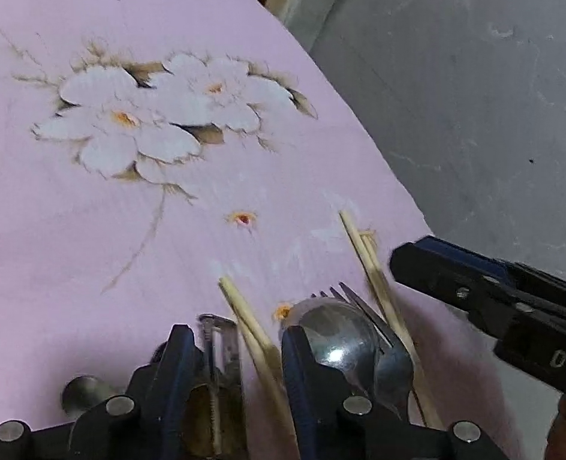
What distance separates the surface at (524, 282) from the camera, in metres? About 0.170 m.
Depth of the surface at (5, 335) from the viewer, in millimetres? I'd estimate 107 mm.
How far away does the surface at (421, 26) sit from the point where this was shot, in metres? I'd estimate 0.633 m.
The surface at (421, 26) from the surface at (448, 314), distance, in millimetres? They're about 658 mm apart.
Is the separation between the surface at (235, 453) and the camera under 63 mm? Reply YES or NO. NO
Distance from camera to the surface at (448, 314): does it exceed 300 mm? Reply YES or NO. NO
